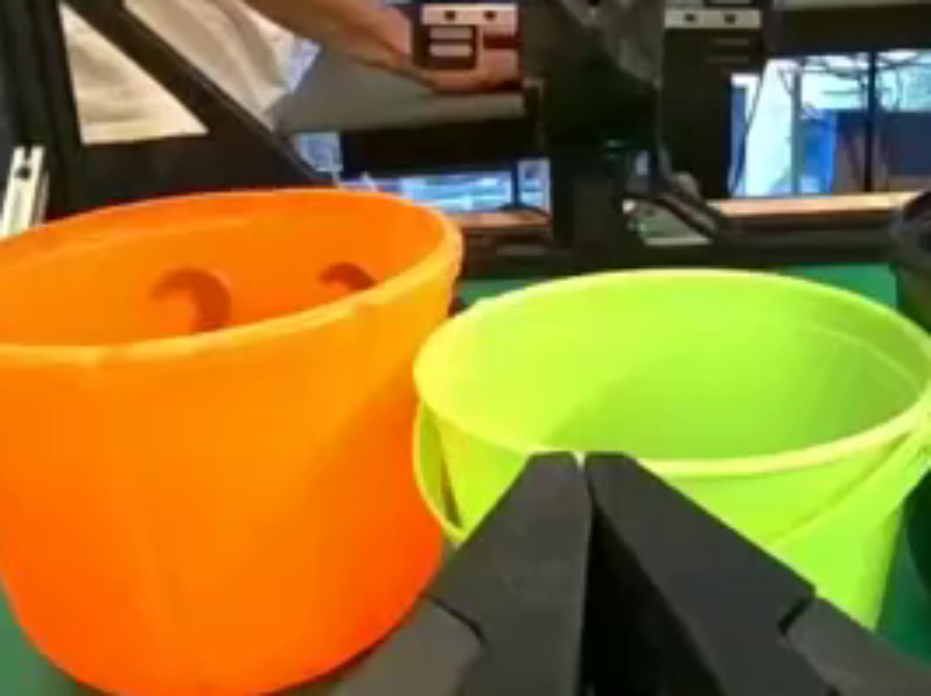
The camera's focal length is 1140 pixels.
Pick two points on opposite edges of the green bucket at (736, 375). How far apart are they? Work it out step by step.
Physical span ≈ 13.6 cm
Edge pixels: (417, 364), (924, 470)
Span in the image = √((924 − 417)² + (470 − 364)²) = 518 px
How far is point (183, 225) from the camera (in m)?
0.45
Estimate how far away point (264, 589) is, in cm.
33.5
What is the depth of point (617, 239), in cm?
76.1
